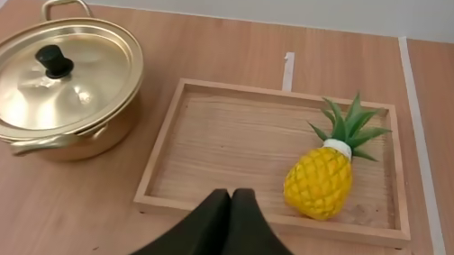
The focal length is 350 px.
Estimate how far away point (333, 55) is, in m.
0.497
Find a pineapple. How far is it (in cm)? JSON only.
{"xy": [319, 182], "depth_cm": 30.8}
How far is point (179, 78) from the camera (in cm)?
46.0
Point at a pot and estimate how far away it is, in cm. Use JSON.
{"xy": [60, 82], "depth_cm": 34.8}
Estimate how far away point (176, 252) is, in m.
0.070
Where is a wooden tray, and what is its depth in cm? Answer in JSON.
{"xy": [229, 136], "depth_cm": 39.9}
